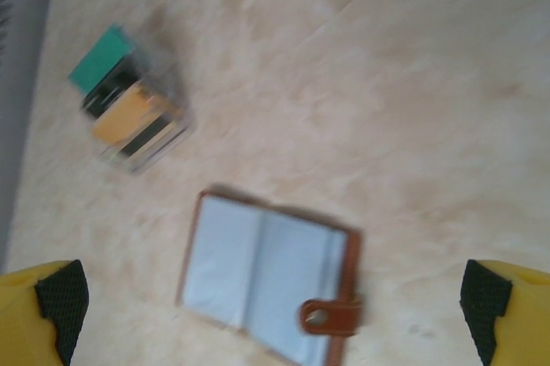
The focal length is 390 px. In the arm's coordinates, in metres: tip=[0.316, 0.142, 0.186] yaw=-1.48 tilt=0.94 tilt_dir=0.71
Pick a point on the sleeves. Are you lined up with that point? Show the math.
Sleeves: pixel (252, 261)
Where the gripper would land if it went straight down: (462, 254)
Offset right in the picture ≈ -0.153 m
Offset up in the picture ≈ -0.007 m
Picture right, in the arm's axes = (cos(yaw), sin(yaw)) = (cos(-1.48), sin(-1.48)) = (0.091, -0.996)
Picture up, in the arm's axes = (-sin(yaw), cos(yaw)) = (0.996, 0.091)
Move = offset right · picture right + offset up · picture up = -0.153 · (0.091, -0.996) + (-0.007) · (0.996, 0.091) = (-0.021, 0.152) m
Target = tip + move = (0.316, 0.142) + (-0.021, 0.152) = (0.295, 0.294) m
Distance to move = √((-0.021)² + 0.152²) = 0.153 m
Lined up (within 0.02 m)? 0.153 ≥ 0.02, so no
